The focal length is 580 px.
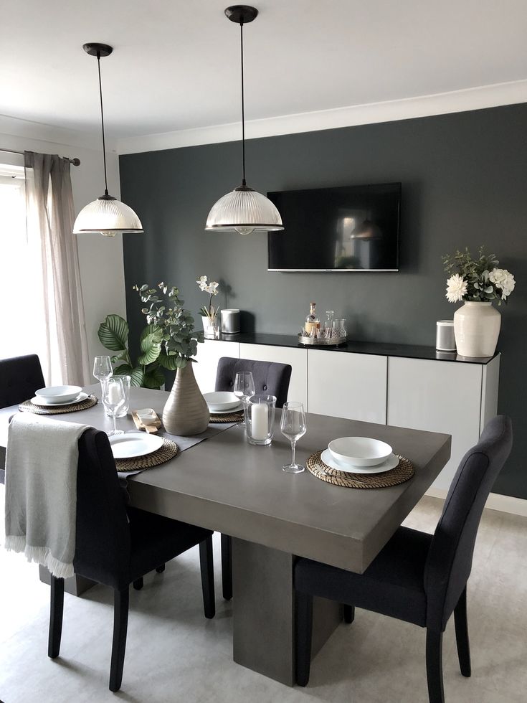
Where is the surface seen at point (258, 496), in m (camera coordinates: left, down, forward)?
(0.02, 0.45, 1.81)

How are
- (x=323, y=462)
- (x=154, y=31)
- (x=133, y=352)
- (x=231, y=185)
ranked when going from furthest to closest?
1. (x=133, y=352)
2. (x=231, y=185)
3. (x=154, y=31)
4. (x=323, y=462)

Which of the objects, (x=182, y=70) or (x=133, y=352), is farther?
(x=133, y=352)

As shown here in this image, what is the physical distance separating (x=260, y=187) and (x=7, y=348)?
7.25ft

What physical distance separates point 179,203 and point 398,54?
7.81 feet

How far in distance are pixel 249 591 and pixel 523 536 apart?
189 centimetres

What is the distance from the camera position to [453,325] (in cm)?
354

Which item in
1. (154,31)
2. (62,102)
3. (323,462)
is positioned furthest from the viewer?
(62,102)

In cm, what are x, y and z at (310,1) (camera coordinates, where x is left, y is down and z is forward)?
(-18, -130, 217)

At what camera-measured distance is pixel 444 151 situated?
357cm

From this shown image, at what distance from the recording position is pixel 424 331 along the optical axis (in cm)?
381

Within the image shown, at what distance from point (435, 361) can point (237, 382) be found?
1485mm

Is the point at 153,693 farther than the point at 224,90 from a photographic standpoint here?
No

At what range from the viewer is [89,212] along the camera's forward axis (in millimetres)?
2709

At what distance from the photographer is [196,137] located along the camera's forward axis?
4523 millimetres

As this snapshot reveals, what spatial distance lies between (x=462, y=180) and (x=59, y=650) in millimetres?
3250

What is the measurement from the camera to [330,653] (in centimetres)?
229

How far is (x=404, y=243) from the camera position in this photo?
3806 mm

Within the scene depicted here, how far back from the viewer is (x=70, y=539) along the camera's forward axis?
195 centimetres

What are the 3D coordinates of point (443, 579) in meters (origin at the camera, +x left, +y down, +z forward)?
(-0.54, 0.68, 1.75)

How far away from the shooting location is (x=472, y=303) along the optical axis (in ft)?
11.0

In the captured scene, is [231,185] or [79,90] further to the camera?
[231,185]

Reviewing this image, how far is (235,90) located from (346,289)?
148cm
